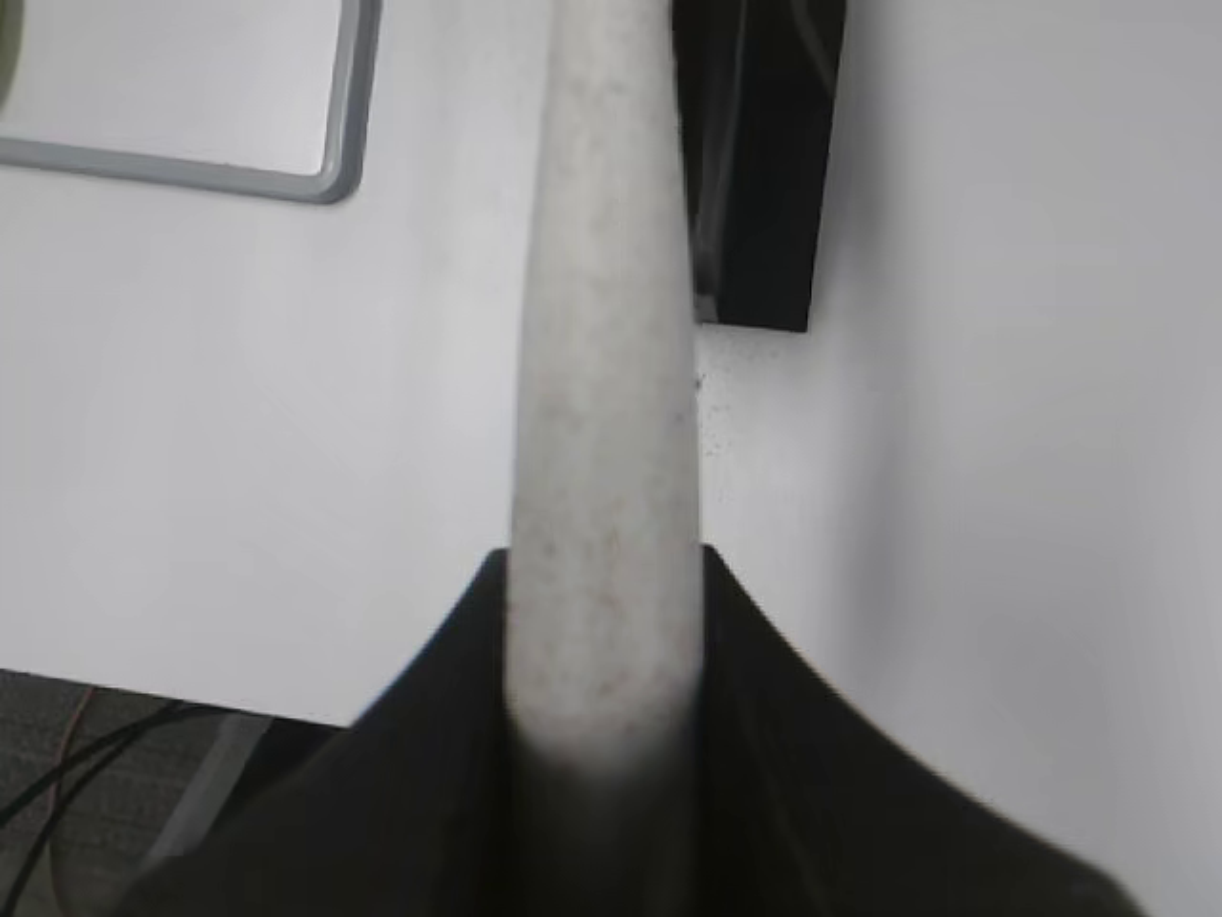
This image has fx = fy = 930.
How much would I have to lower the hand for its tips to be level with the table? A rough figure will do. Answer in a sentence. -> I'd estimate 0.21 m.
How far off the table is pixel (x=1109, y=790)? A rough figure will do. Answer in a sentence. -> Its height is 0.00 m.
